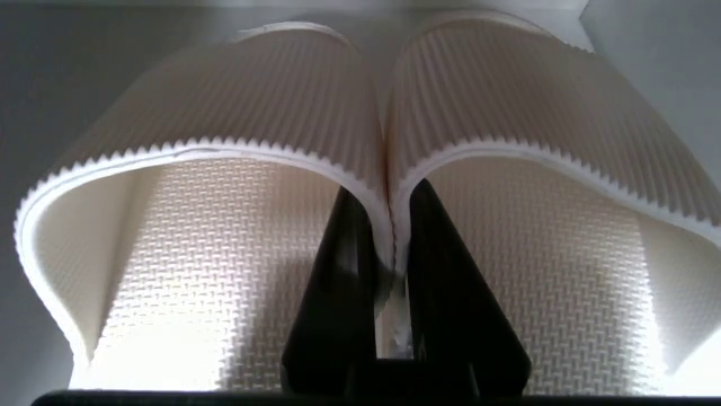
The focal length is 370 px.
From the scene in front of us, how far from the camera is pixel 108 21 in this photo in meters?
0.227

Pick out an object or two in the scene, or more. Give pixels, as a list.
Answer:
- white slippers [225, 281]
